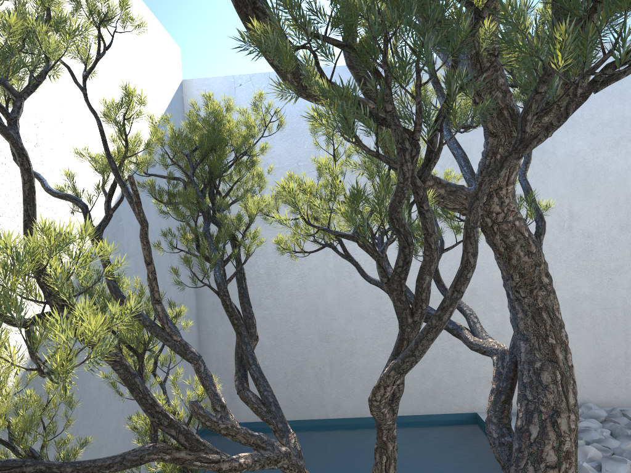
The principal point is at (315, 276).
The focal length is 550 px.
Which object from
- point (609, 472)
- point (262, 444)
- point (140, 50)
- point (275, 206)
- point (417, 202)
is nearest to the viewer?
point (417, 202)

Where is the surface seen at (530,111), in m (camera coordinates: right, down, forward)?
(0.28, -0.21, 0.70)

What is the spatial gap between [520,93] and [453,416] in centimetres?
306

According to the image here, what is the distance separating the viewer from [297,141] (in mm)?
4279

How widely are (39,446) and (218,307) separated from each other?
227 cm

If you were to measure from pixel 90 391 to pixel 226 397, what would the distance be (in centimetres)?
186

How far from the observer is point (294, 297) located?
429 cm

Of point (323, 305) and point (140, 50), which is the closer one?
point (140, 50)

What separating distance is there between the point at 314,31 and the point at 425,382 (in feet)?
12.1

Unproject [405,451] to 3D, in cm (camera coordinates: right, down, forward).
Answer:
(59, 115, 358)

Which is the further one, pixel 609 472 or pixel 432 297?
pixel 432 297

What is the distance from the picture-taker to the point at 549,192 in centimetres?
415

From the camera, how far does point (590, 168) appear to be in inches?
162

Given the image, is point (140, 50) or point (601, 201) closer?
point (140, 50)

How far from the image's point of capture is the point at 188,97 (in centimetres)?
434

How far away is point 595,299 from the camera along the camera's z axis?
413 cm

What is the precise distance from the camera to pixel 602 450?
316 cm

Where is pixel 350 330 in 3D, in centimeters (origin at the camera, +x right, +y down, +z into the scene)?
(27, 43, 427)

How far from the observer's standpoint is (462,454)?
136 inches

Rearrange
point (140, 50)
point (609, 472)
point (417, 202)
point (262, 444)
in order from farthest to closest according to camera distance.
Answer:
point (140, 50)
point (609, 472)
point (262, 444)
point (417, 202)

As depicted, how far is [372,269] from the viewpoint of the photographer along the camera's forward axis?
425 centimetres

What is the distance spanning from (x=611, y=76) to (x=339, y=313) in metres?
3.70

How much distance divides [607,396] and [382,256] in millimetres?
3870
